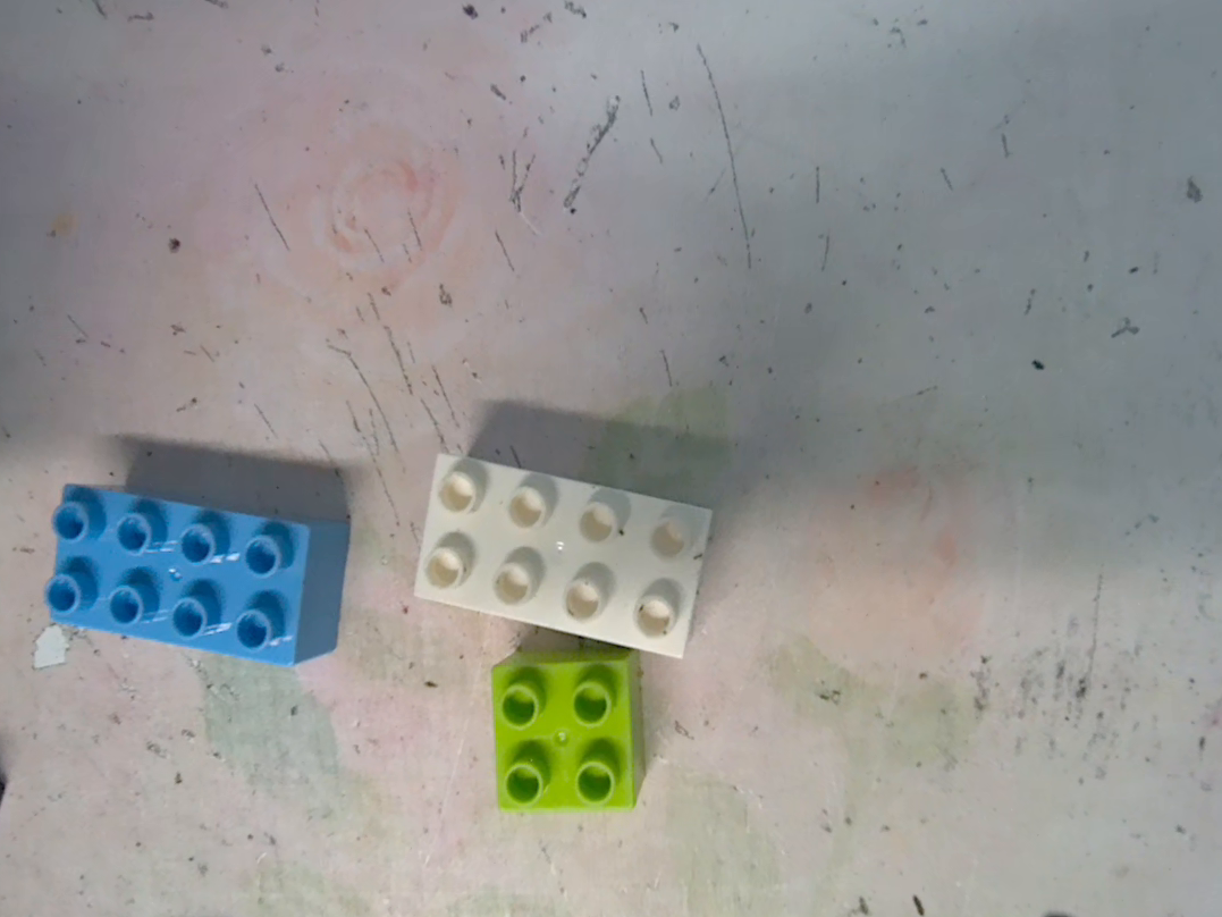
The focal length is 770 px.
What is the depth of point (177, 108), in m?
0.20
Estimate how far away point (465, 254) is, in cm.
19.6
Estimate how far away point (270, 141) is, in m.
0.20
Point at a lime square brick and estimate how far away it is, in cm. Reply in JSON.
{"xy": [564, 696], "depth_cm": 17.6}
